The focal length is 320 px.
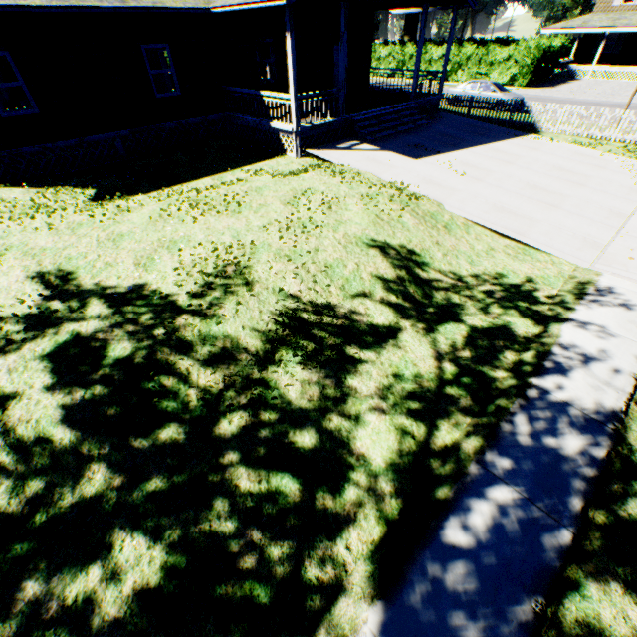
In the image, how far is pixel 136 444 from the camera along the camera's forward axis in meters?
4.35

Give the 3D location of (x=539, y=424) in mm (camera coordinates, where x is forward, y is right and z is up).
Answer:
(4516, 3140, -1503)

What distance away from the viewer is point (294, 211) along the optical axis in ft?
27.5

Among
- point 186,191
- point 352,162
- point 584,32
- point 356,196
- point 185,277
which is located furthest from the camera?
point 584,32

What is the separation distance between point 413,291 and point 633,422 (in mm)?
3919

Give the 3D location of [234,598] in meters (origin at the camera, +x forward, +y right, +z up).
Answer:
(3.28, -0.87, -2.88)

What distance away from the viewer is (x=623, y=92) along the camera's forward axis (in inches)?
1033

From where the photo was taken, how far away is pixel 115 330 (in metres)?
5.45

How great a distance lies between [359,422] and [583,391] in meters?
3.50

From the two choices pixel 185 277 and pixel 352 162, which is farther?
pixel 352 162

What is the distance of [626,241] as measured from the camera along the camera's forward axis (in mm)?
8375

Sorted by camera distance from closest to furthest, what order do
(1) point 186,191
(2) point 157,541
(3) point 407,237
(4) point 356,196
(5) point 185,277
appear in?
(2) point 157,541
(5) point 185,277
(3) point 407,237
(4) point 356,196
(1) point 186,191

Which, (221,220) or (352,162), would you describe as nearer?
(221,220)

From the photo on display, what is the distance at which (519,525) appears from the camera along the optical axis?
3.62m

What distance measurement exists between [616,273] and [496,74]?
1283 inches

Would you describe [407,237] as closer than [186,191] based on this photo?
Yes

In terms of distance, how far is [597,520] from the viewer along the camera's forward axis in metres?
3.62

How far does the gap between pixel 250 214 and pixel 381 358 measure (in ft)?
17.2

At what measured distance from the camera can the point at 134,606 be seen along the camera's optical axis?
3.22m

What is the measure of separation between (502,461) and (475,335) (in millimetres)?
2449

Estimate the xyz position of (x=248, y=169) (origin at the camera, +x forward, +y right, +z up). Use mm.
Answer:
(11312, -2492, 5285)

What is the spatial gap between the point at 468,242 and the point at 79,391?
28.8ft

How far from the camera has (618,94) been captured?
25578 millimetres
